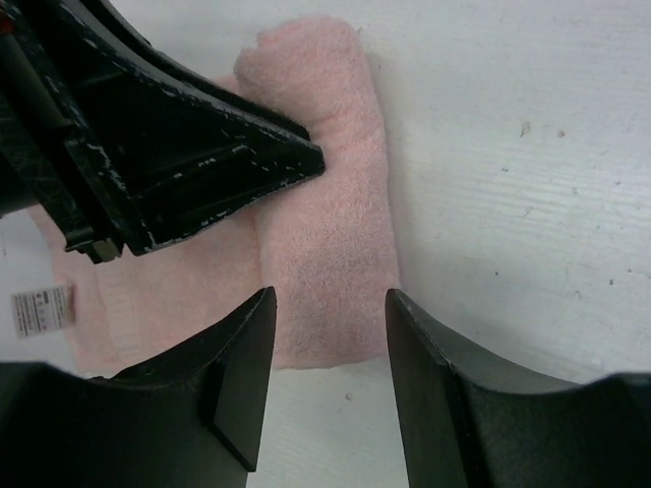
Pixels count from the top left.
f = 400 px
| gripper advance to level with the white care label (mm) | 65 |
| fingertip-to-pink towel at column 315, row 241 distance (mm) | 40 |
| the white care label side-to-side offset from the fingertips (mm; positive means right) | -207 |
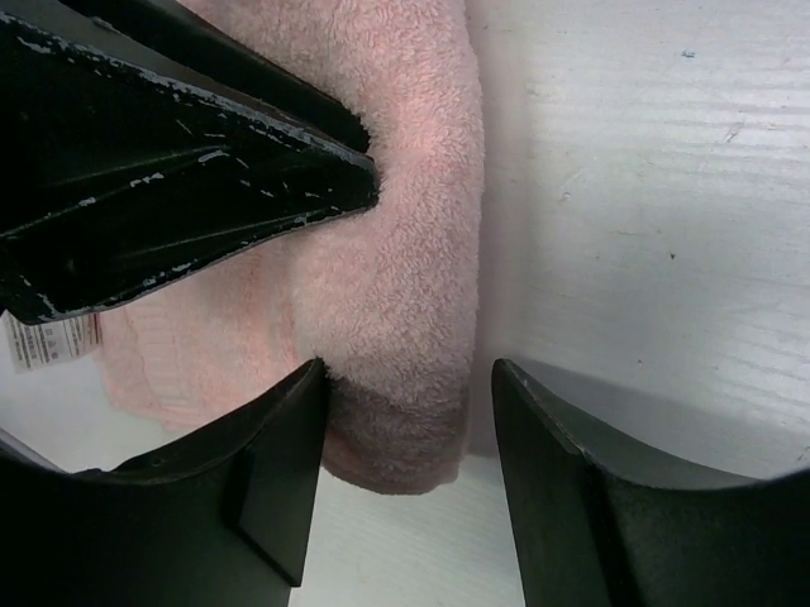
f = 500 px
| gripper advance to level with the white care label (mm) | 47 |
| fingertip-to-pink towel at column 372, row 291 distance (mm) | 35 |
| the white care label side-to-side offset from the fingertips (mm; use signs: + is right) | -162 |
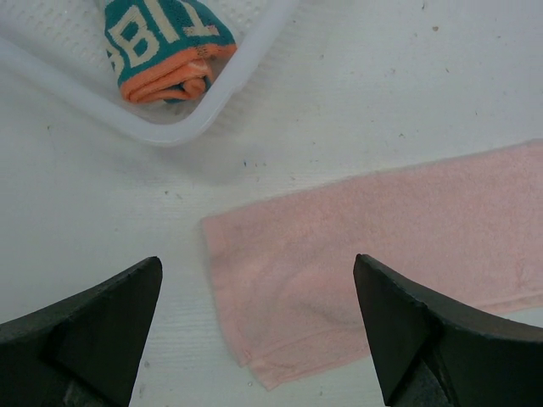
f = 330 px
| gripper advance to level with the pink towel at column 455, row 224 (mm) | 121 |
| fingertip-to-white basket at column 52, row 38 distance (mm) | 317 |
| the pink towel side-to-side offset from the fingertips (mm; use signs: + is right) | 185 |
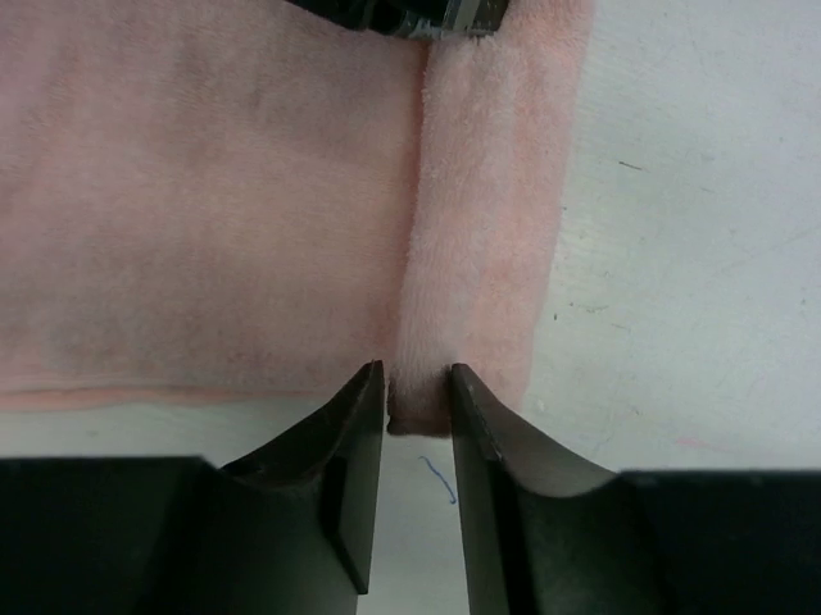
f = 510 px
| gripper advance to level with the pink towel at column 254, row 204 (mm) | 66 |
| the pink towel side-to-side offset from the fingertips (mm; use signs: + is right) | -59 |
